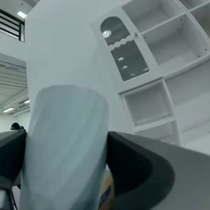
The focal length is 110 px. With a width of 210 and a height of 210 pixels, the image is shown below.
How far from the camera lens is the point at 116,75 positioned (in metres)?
0.747

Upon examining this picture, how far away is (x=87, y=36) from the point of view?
3.565 feet

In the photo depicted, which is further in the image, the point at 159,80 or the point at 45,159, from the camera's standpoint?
the point at 159,80

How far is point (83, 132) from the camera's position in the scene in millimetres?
77

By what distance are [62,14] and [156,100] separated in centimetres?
163.2

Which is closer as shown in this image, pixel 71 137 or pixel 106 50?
pixel 71 137

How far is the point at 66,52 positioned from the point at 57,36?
34.2 centimetres

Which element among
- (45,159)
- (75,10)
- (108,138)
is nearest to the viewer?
(45,159)

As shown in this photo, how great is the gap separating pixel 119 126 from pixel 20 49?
6.549ft

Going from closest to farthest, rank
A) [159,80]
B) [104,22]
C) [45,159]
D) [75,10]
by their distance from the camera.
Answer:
1. [45,159]
2. [159,80]
3. [104,22]
4. [75,10]

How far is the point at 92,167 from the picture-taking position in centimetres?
8.1

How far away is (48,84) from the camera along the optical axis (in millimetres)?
1296

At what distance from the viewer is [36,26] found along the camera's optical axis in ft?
4.623

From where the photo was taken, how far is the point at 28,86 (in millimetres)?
1455

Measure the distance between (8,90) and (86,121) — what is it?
396.8 cm

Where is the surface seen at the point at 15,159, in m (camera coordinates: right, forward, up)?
(-0.060, 0.062, -0.044)

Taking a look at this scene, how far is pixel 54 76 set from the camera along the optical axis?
125.7 centimetres

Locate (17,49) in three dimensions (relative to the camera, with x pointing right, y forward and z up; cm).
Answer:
(-147.3, 134.1, 94.6)

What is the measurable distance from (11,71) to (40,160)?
286.7cm

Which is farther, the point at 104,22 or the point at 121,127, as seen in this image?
the point at 121,127

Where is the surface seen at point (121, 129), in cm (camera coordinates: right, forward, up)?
(14.5, 100.1, -20.5)

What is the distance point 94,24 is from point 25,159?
0.999m

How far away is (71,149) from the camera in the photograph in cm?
7.1
